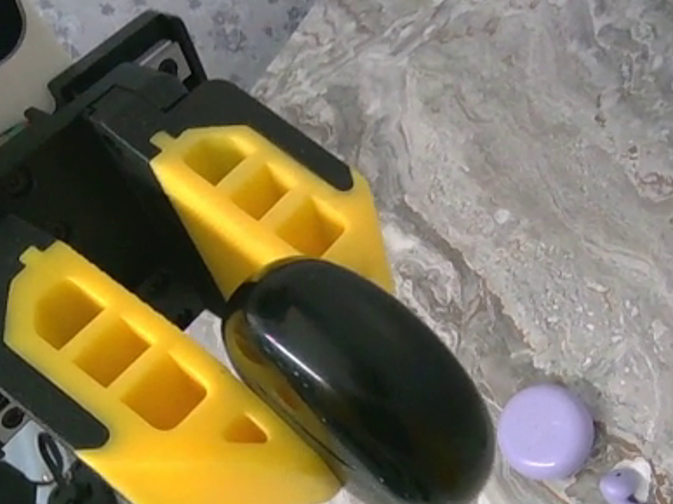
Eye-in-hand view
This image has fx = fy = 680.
the spot at (334, 4) or the spot at (586, 315) in front - The spot at (586, 315)
straight-line distance the spot at (378, 26) to the spot at (352, 456) - 568 mm
the spot at (61, 398) camera depth - 106 mm
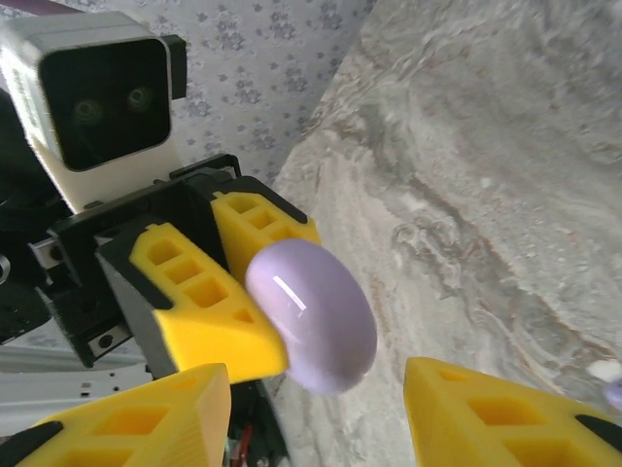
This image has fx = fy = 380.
the spot at (381, 252) or the spot at (290, 20) in front - The spot at (381, 252)
straight-line distance the spot at (273, 359) to the spot at (547, 385) - 250 mm
the spot at (442, 281) camera depth - 359 mm
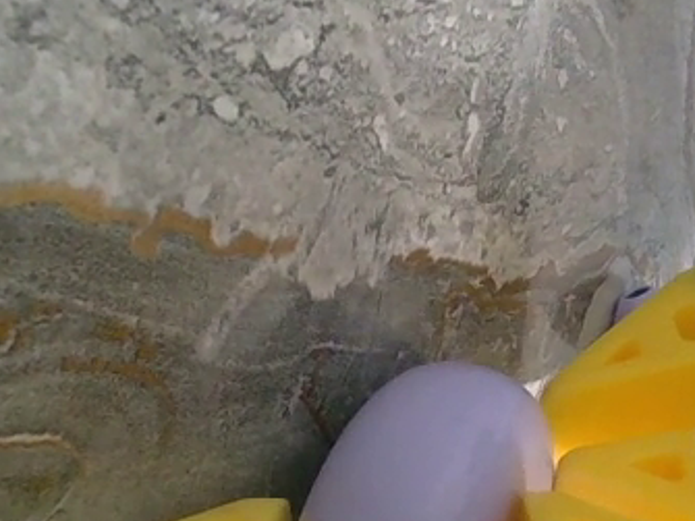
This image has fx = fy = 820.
the spot at (517, 291) or the spot at (21, 50) in front - The spot at (21, 50)
straight-line distance the spot at (648, 505) to the spot at (673, 480) - 6 mm
the spot at (237, 129) camera depth - 76 mm
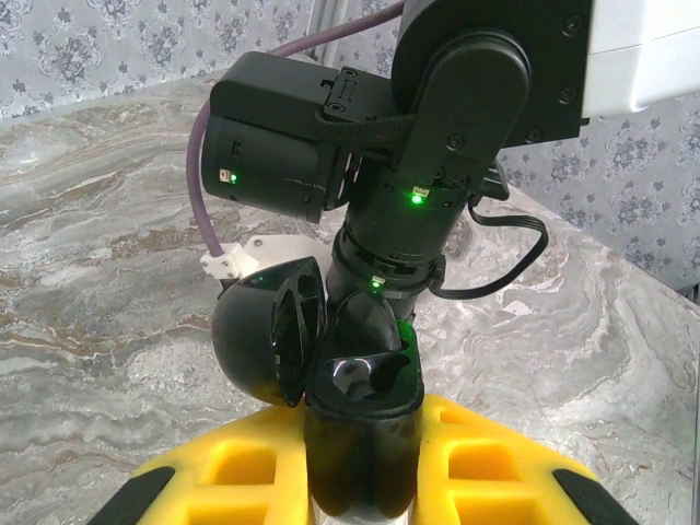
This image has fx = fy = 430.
the spot at (184, 140) or the spot at (362, 213) in front - The spot at (362, 213)
straight-line distance the spot at (362, 213) to the spot at (568, 271) - 413 mm
the spot at (321, 426) camera depth - 67 mm
